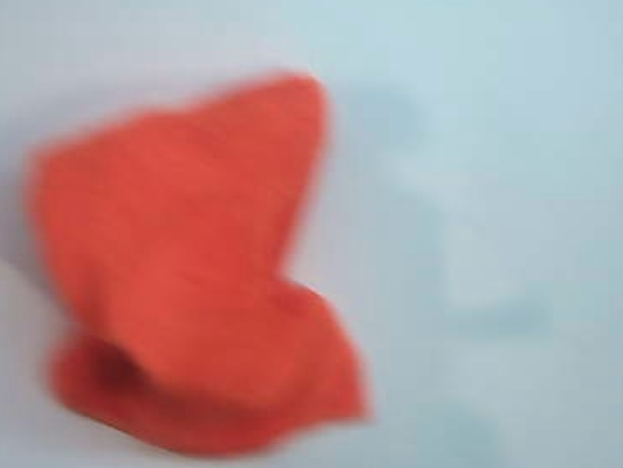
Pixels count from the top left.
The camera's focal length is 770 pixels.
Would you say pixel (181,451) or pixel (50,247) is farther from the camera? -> pixel (181,451)
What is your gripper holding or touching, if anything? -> My gripper isn't in view, so I can't tell whether it is holding or touching anything.
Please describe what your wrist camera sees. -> A crumpled orange-red piece of what looks like cloth fills much of the left side of the view. Behind it is a plain, pale blue-grey surface with some faint, darker shadow-like patches. The whole image is blurry.
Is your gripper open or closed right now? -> I can't tell, because no part of my gripper is visible in this view.
